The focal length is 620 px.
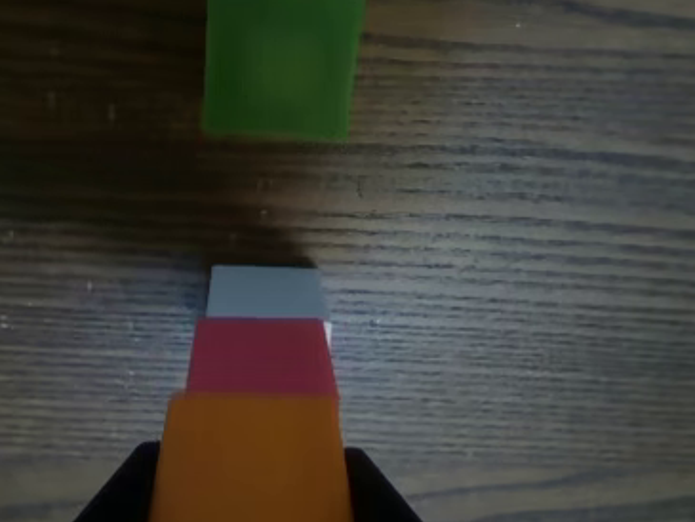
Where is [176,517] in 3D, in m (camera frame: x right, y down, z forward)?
(-0.021, 0.031, 0.072)

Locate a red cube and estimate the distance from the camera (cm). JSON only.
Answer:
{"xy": [259, 361], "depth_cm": 10.9}

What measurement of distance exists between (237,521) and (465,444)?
11.4cm

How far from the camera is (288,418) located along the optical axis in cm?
9.0

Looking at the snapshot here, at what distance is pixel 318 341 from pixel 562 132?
74mm

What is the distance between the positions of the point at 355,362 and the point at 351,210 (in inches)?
1.62

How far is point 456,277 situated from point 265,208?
0.049m

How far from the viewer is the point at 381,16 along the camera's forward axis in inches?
5.05

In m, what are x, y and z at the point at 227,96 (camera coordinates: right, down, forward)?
(-0.021, -0.029, 0.105)

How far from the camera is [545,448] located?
0.594 ft

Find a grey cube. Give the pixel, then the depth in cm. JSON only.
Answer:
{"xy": [269, 290], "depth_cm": 13.6}

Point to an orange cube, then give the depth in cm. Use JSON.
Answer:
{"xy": [250, 488], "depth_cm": 7.8}

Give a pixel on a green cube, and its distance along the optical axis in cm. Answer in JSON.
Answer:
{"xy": [284, 54], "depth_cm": 10.4}

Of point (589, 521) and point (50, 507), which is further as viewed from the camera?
point (589, 521)

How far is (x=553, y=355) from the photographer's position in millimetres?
169

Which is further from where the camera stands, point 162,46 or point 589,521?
point 589,521

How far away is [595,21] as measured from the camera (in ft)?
0.447

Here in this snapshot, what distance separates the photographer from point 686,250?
0.162 meters

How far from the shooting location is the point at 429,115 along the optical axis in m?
0.138

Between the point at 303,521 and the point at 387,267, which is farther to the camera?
the point at 387,267

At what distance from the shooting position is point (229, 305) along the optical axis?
12.9 cm
